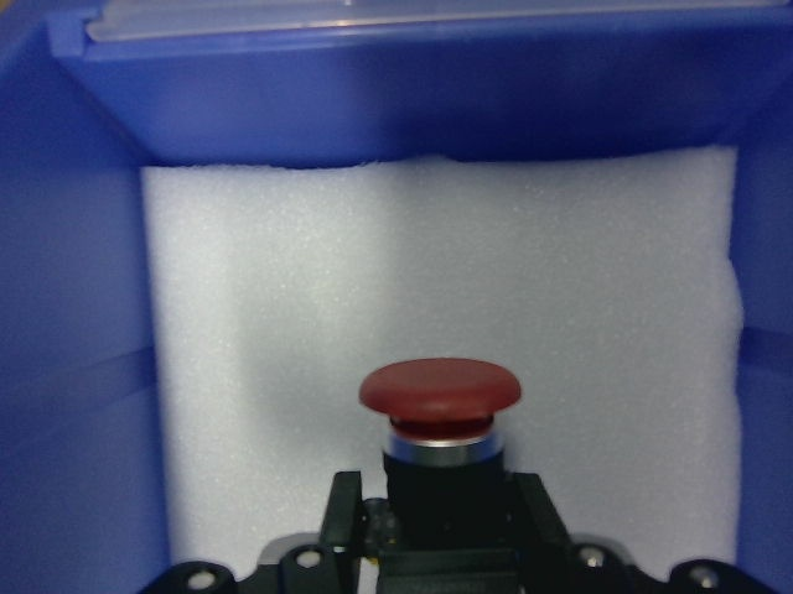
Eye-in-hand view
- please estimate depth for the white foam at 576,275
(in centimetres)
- Roughly 19.5 cm.
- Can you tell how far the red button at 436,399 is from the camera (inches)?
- 5.6 in.
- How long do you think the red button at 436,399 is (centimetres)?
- I'd put the red button at 436,399 at 4.2 cm.
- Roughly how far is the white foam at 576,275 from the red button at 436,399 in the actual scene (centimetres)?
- ~8.1 cm
